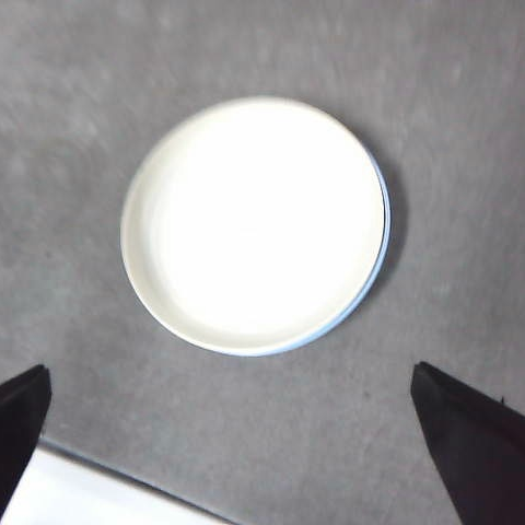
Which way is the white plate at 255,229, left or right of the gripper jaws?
right
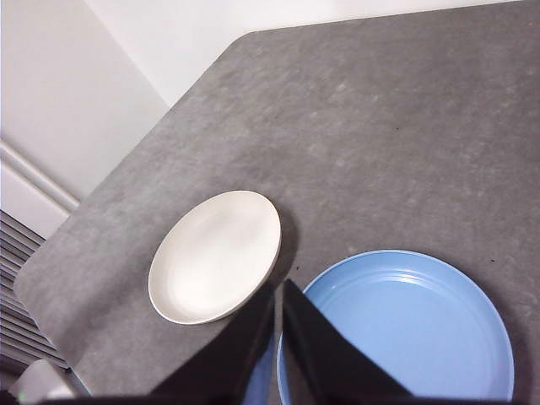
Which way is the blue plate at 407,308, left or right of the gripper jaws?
right
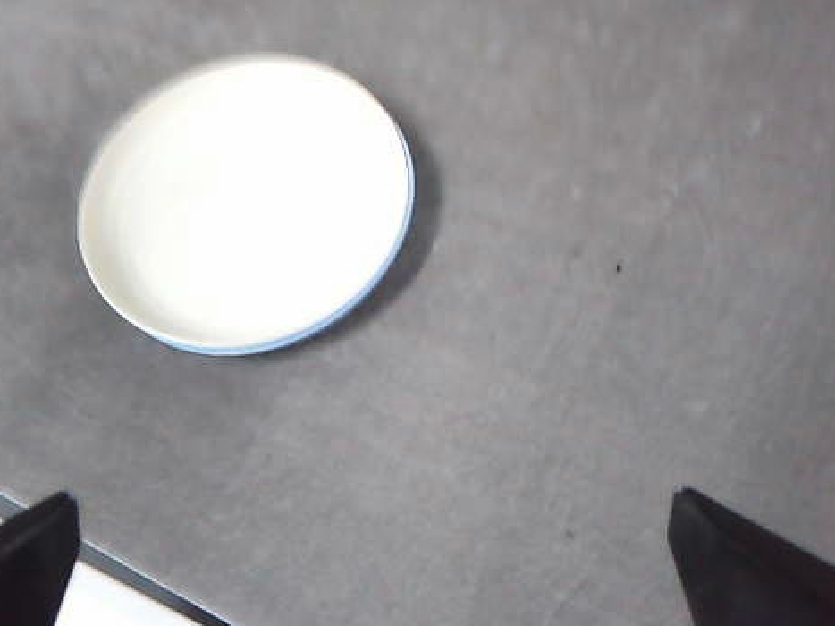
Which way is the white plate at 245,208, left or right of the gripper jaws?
left
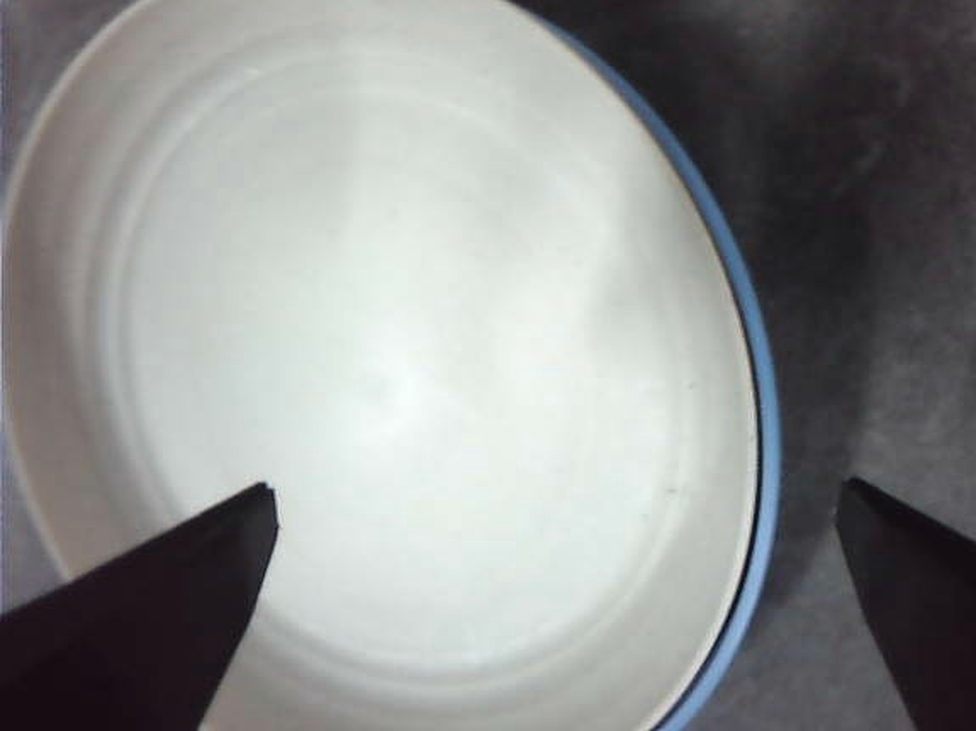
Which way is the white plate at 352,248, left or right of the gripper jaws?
left
